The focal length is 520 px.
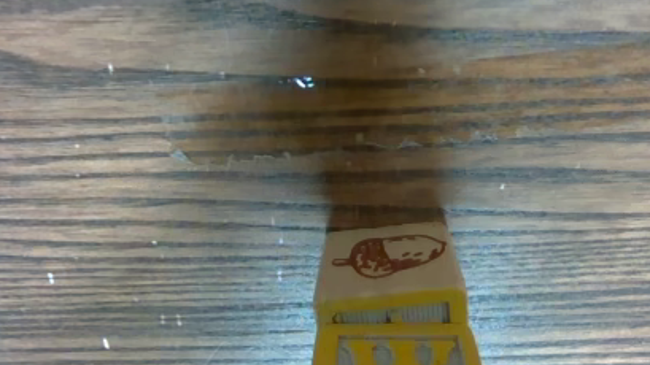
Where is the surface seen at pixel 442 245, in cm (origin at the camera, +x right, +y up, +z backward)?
(2.7, -1.4, -11.5)

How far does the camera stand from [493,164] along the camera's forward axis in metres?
0.12

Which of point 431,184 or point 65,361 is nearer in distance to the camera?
point 431,184

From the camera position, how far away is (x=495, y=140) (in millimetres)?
115

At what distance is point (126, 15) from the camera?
0.11 meters

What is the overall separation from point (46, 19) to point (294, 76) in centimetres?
5.3

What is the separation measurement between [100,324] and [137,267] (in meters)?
0.02

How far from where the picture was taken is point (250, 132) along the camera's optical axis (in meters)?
0.12

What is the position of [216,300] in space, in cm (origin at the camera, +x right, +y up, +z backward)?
(-2.8, -3.1, -13.7)

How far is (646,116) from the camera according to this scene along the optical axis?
110 mm

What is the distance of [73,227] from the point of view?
133mm

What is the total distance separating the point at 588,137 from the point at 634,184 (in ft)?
0.06

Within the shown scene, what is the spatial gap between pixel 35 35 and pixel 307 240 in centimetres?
7.4

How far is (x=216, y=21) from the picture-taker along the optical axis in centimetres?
11.3

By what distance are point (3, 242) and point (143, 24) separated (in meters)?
0.07

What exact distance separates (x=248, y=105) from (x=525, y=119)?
0.203 ft

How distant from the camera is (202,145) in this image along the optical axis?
12.3 cm

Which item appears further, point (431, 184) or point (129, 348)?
point (129, 348)

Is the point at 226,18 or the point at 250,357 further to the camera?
the point at 250,357

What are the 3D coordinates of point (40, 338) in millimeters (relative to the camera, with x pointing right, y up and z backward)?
(-77, -43, -146)

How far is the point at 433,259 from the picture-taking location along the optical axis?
0.364 ft
